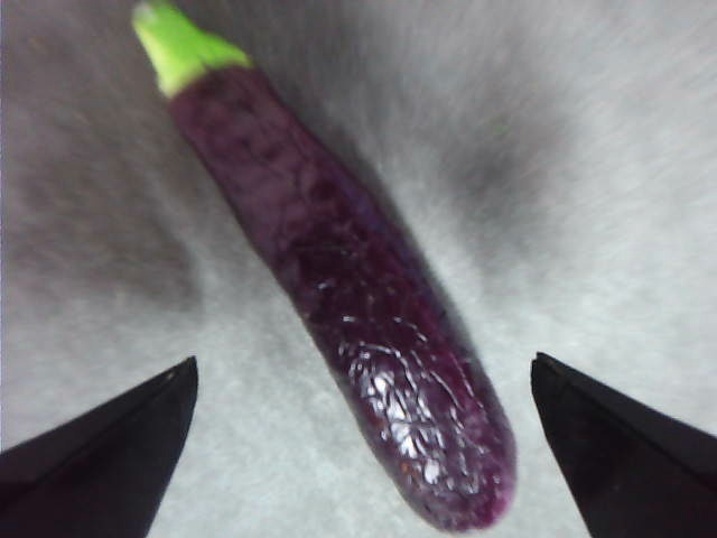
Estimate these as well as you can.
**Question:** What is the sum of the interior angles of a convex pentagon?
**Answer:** 540 degrees

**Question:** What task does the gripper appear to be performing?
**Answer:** Apparently preparing to grasp an eggplant

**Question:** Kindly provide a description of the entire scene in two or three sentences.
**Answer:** A glossy, dark purple eggplant with a bright green stem end lies diagonally on a mottled grey surface. Two dark gripper fingers are visible at the lower left and lower right edges of the image. The background surface is blurred and has darker shadowed patches.

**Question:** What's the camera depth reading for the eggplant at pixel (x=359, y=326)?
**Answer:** 12.5 cm.

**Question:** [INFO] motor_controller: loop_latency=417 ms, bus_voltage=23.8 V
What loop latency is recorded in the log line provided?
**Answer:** The recorded loop latency is 417 ms.

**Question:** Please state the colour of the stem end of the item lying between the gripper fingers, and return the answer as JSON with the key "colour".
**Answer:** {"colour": "bright green"}

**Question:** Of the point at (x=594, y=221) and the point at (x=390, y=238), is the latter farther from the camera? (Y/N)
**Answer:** N.

